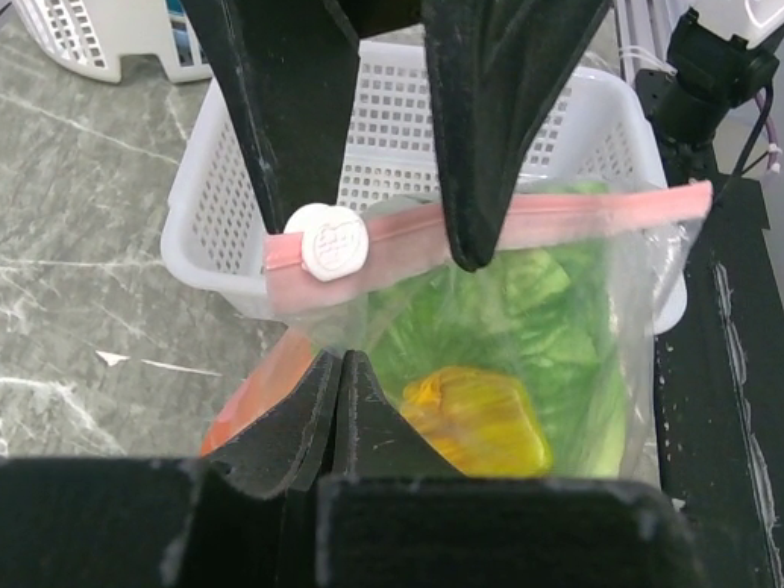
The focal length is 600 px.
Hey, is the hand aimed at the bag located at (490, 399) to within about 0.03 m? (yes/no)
No
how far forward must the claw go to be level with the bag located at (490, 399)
0.012 m
